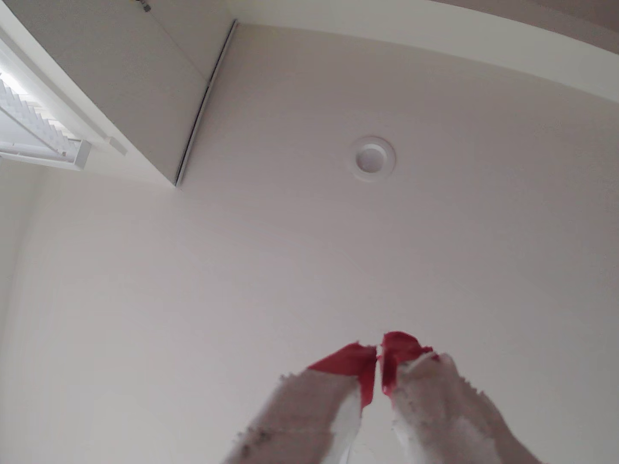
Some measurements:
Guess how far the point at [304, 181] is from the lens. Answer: 92.9 centimeters, roughly.
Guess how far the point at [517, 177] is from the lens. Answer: 87.1 centimeters, roughly.
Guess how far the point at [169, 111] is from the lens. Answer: 85.8 centimeters, roughly.
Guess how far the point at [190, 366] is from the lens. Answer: 88.8 centimeters, roughly.
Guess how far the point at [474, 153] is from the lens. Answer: 89.3 centimeters, roughly.
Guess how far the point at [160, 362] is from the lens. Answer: 89.9 centimeters, roughly.
